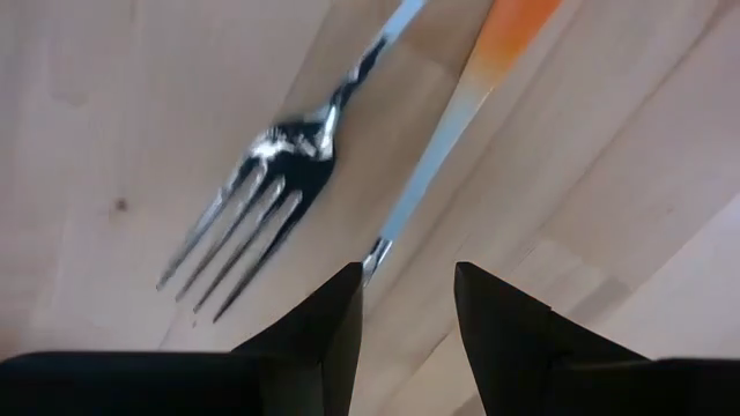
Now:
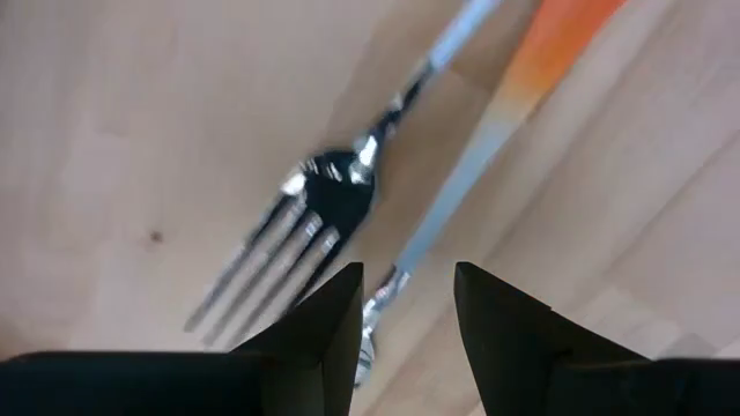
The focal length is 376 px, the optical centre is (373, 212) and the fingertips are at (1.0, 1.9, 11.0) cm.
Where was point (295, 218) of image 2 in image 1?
[262, 179]
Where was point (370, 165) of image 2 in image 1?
[331, 131]
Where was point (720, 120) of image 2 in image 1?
[636, 87]
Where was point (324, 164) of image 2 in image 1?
[286, 130]
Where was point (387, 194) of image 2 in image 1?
[347, 158]
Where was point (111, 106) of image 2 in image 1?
[70, 71]
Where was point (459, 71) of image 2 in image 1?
[410, 41]
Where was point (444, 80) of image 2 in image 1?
[396, 51]
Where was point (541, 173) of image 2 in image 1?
[486, 138]
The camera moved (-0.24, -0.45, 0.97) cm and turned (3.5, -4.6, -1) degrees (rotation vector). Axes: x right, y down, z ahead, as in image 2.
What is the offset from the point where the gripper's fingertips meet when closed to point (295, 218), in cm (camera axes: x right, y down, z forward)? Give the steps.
Same point in image 1: (262, 179)
Lens distortion: small, but the shift is too small to rely on once the turn is undone
Estimated depth ≈ 11.4 cm
Right of the camera = (x − centre x) × depth ÷ focal length = (295 − 373) × 11.4 ÷ 376 = -2.4 cm
Down from the camera = (y − centre y) × depth ÷ focal length = (218 − 212) × 11.4 ÷ 376 = 0.2 cm
Offset = (right, down, depth) − fingertips = (-2.4, 0.2, 11.4) − (1.0, 1.9, 11.0) = (-3.4, -1.7, 0.4) cm
If I closed now, would that point be between the fingertips? maybe
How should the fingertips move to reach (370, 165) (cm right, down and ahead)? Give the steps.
Same point in image 1: (331, 131)
Lens distortion: small
With the camera's turn undone = (331, 131) rotated by (-3.5, 4.6, 1) degrees = (363, 155)
Shift in y = 155 − 165 = -10 px
Pixels from centre = 155 − 212 = -57 px
Depth = (focal length × move down − pixels from centre × move ahead) ÷ shift = (376 × (-0.45) − (-57) × 0.97) ÷ (-10) = (-169.2 − (-55.29)) ÷ (-10) = -113.91 ÷ (-10) = 11.4 cm
Right of the camera = (x − centre x) × depth ÷ focal length = (370 − 373) × 11.4 ÷ 376 = -0.1 cm
Down from the camera = (y − centre y) × depth ÷ focal length = (165 − 212) × 11.4 ÷ 376 = -1.4 cm
Offset = (right, down, depth) − fingertips = (-0.1, -1.4, 11.4) − (1.0, 1.9, 11.0) = (-1.1, -3.3, 0.4) cm
If I closed now, would that point be between the fingertips? no
